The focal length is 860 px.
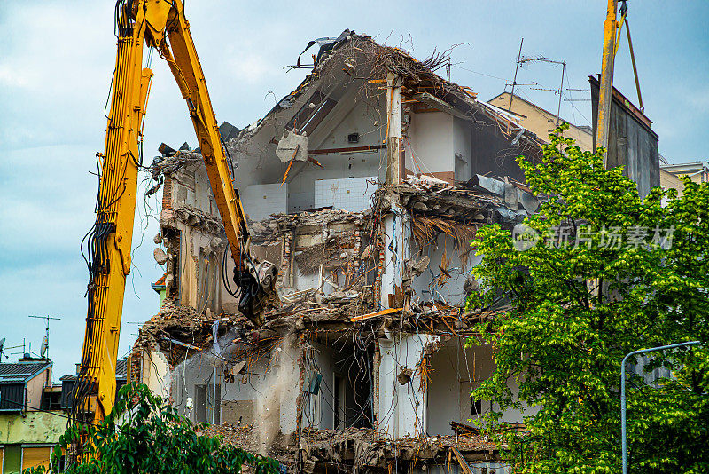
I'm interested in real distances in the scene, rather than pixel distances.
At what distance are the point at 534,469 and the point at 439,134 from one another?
15.7 m

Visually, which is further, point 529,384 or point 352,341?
point 352,341

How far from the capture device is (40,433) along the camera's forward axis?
3859 centimetres

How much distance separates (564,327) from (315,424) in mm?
12134

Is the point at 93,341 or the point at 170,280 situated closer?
the point at 93,341

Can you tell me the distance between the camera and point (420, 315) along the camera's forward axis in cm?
2516

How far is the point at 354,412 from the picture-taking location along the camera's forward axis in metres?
29.0

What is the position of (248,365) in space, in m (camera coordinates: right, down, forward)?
(-3.31, 4.01, 26.75)

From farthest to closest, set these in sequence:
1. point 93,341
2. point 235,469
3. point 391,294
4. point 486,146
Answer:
1. point 486,146
2. point 391,294
3. point 235,469
4. point 93,341

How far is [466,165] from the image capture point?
31.0 m

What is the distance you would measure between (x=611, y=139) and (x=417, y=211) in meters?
6.52

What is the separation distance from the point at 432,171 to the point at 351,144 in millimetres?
3597

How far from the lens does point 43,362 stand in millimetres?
41875

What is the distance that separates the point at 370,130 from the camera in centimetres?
3167

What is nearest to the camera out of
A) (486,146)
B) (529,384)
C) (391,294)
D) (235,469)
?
(235,469)

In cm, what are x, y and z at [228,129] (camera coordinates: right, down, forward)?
(-458, -391, 3103)

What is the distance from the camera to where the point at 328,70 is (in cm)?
2969

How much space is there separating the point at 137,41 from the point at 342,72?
16773 mm

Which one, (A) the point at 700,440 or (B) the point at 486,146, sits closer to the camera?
(A) the point at 700,440

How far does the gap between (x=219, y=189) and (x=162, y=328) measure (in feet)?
29.8

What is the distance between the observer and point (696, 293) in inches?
659

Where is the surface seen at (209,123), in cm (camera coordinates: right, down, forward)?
(-301, -235, 1778)

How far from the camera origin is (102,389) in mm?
11977
